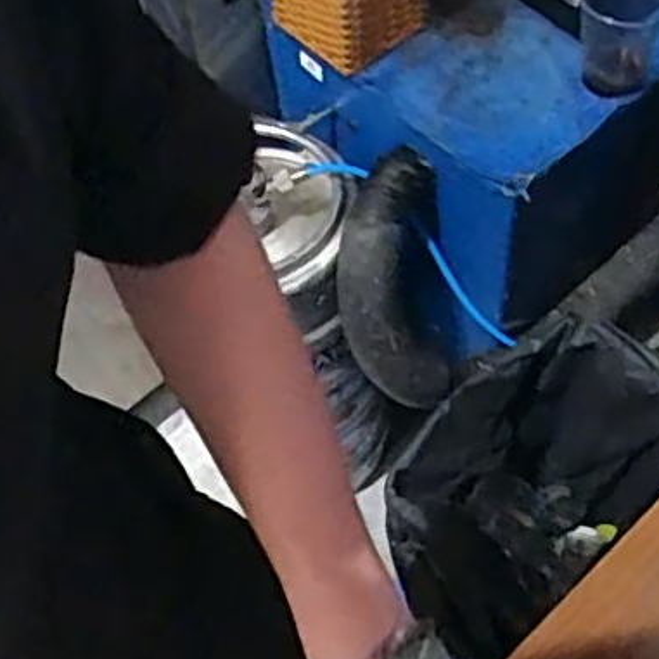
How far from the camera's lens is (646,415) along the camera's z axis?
1053mm

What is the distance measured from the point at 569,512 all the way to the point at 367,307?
16.83 inches

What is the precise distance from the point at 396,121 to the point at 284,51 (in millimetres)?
171

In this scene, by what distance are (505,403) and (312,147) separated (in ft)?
1.172

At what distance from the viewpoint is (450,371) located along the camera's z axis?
1.070m

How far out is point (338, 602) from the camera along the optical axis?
386mm

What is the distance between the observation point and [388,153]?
101.2 centimetres

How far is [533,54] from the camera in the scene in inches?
39.43

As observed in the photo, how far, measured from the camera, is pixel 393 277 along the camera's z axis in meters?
0.992

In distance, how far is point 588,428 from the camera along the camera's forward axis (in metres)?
1.117

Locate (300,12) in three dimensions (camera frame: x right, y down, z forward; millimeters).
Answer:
(-26, -320, 988)

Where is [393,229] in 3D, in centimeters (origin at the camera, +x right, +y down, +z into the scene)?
(6.7, -10.2, 97.6)

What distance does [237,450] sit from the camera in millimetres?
399

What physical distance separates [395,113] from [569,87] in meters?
0.181

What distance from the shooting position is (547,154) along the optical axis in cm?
93.1

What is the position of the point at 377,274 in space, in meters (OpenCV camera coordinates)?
(0.052, -0.056, 0.984)
